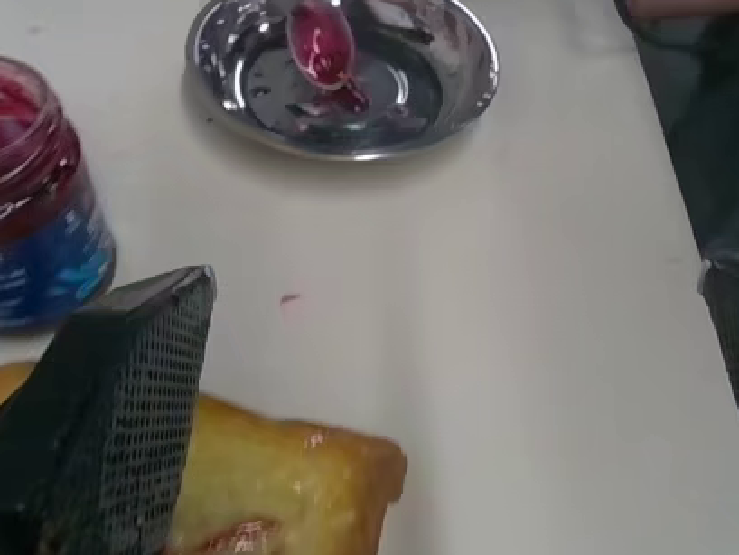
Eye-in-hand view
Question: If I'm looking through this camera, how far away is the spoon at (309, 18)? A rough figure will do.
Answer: The depth is 32 centimetres.

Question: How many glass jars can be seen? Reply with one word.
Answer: One

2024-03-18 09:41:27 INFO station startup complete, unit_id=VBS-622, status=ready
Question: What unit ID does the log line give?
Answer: The unit ID in the log line is VBS-622.

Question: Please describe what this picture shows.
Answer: A gripper's dark textured finger is in front of a piece of toasted bread on a white table, with an open jar of dark red spread and a shiny metal dish holding a spoon smeared with red spread further back.

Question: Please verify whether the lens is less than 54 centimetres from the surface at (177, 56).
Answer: Yep

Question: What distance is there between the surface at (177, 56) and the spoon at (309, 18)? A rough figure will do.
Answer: Roughly 7 centimetres in a straight line.

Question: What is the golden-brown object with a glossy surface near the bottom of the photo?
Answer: It looks like a piece of toasted bread.

